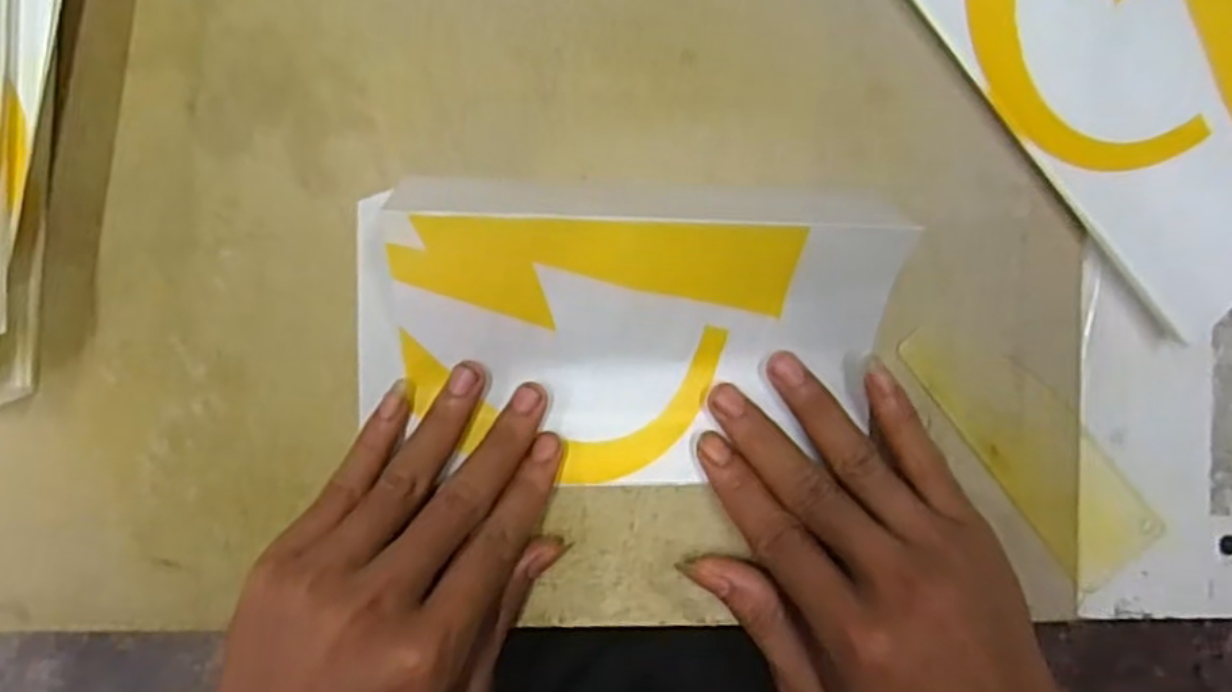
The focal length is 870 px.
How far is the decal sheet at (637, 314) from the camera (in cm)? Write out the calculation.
Edges: (360, 328), (875, 342)
Real size ≈ 17.9 cm
Size in pixels = √((875 - 360)² + (342 - 328)²) = 515 px
Depth = focal length · real size / size in pixels = 870 · 17.9 / 515 = 30.2 cm
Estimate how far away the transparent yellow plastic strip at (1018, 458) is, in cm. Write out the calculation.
Edges: (917, 330), (1110, 577)
Real size ≈ 12.2 cm
Size in pixels = √((1110 - 917)² + (577 - 330)²) = 313 px
Depth = focal length · real size / size in pixels = 870 · 12.2 / 313 = 33.9 cm
